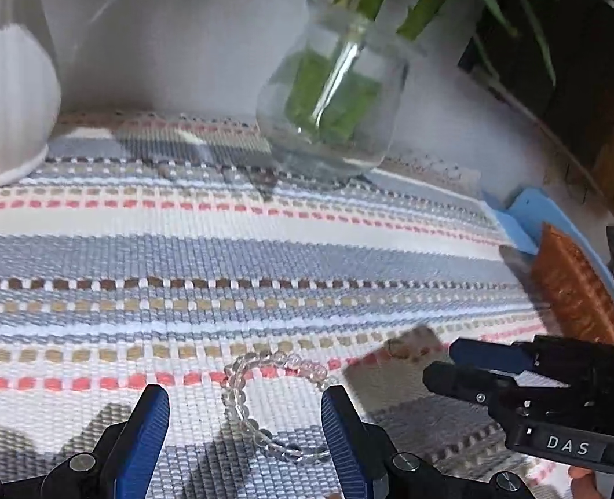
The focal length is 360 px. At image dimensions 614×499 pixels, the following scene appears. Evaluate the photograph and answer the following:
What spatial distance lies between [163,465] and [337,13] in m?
0.300

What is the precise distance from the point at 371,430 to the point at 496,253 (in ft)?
1.278

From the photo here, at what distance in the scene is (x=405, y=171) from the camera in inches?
17.66

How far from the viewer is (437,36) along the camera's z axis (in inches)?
14.02

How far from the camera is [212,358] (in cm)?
16.1

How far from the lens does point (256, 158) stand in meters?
0.315

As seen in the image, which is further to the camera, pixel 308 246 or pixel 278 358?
pixel 308 246

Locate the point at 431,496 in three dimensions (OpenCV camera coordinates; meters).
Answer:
(0.030, 0.051, 0.061)

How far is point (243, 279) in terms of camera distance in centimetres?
20.4

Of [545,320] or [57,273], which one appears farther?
[545,320]

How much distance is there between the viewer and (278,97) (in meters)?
0.297

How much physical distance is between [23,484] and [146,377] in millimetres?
89

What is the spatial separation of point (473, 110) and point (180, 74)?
0.391 m

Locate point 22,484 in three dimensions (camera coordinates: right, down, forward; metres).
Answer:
(-0.064, 0.053, 0.049)

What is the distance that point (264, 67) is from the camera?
330mm

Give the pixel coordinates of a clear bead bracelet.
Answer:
(277, 404)

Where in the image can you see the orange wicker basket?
[572,288]

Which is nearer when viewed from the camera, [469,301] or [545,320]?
[469,301]

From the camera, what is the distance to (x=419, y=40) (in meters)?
0.357

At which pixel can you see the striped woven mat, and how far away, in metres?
(83, 262), 0.165 metres
